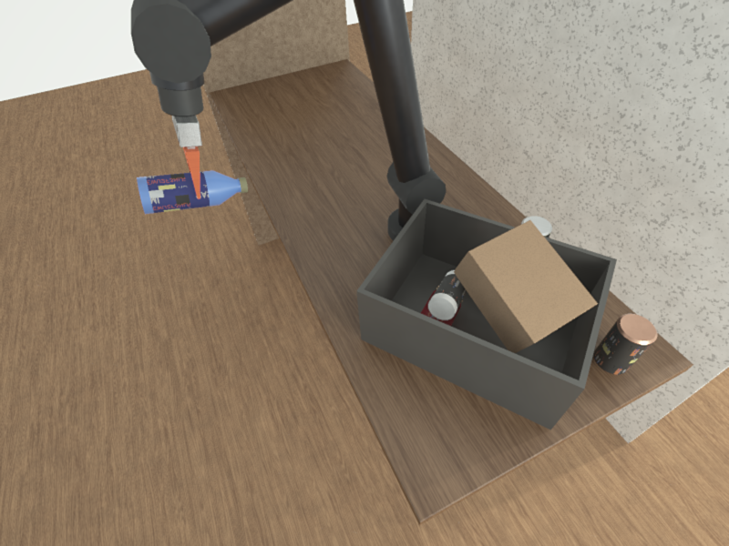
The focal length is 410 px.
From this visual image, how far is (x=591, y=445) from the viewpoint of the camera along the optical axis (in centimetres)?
157.4

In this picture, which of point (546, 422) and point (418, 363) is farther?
point (418, 363)

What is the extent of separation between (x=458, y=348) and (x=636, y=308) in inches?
36.34

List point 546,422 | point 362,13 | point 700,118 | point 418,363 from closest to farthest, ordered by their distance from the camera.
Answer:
point 362,13 → point 546,422 → point 418,363 → point 700,118

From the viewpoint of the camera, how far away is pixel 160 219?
100.78 inches

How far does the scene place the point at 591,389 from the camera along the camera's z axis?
2.604 ft

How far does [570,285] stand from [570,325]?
224 mm

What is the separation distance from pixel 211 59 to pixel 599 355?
1672mm

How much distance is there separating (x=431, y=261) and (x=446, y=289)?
23.6 cm

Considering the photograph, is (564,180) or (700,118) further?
(564,180)

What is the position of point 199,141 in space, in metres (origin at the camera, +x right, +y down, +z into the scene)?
(-0.274, -0.218, 0.682)

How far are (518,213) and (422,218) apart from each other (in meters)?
0.355

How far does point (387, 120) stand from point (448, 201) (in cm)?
42.0

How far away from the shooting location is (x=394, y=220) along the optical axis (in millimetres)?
1083

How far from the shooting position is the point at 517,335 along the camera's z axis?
2.265ft

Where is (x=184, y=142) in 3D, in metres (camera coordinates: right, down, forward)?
(-0.294, -0.214, 0.673)

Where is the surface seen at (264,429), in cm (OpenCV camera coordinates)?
(-40.5, 63.8, 167.0)

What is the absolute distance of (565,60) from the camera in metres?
1.230

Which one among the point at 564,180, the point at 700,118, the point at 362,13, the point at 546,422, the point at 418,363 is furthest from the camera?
the point at 564,180

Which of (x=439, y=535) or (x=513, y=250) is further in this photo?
(x=439, y=535)

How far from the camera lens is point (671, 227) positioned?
43.97 inches

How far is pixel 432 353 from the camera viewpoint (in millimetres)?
777

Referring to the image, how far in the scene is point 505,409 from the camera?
0.777 meters
